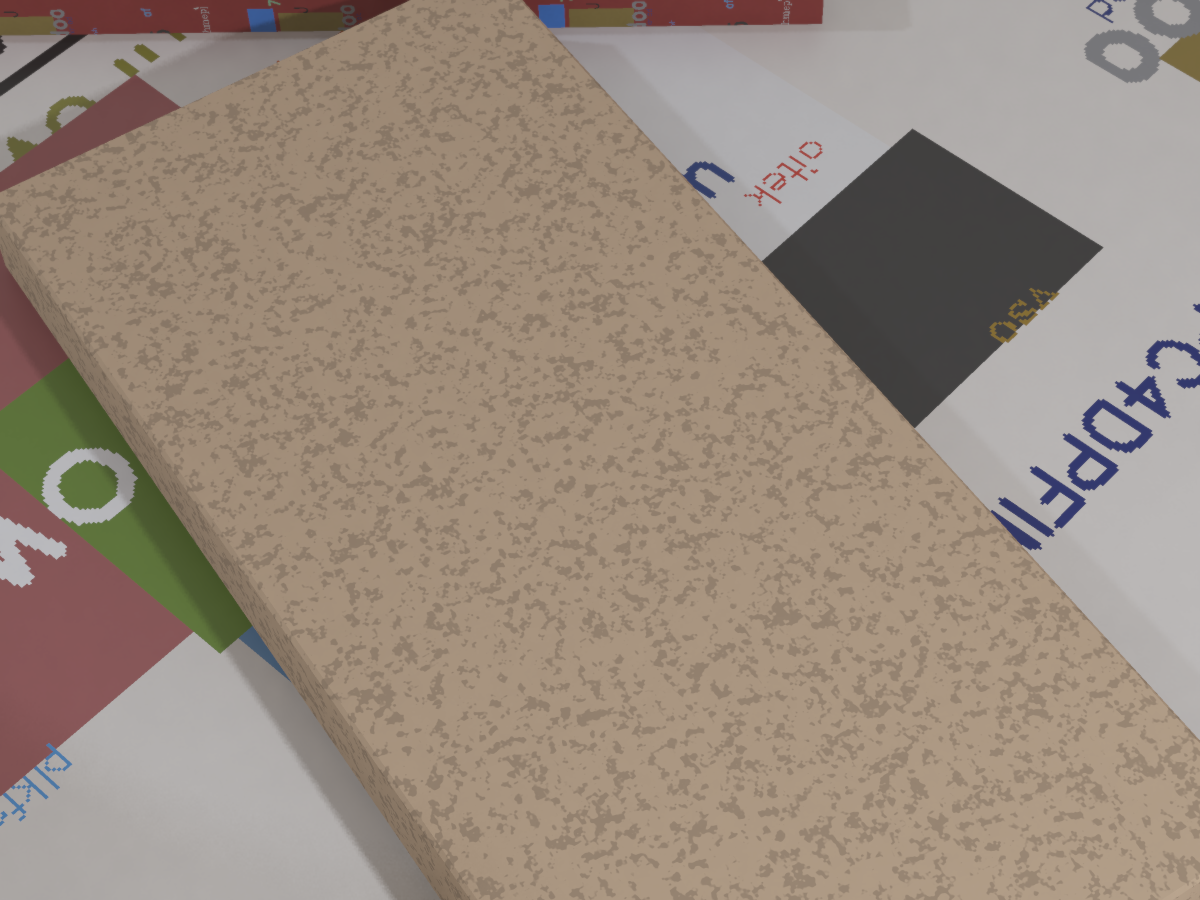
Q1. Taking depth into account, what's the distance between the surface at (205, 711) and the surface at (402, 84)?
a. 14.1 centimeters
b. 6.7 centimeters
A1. a

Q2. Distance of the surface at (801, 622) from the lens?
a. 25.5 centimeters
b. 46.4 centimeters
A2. b

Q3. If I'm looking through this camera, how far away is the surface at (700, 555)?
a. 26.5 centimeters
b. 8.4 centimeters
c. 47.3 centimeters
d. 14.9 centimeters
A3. c

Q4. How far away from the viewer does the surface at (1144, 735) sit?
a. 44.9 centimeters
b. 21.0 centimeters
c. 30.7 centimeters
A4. a

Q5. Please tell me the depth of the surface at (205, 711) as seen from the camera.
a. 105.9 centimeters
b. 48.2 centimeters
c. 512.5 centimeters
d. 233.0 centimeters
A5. b

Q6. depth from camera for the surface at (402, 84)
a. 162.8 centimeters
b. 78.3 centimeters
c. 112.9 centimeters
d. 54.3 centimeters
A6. d

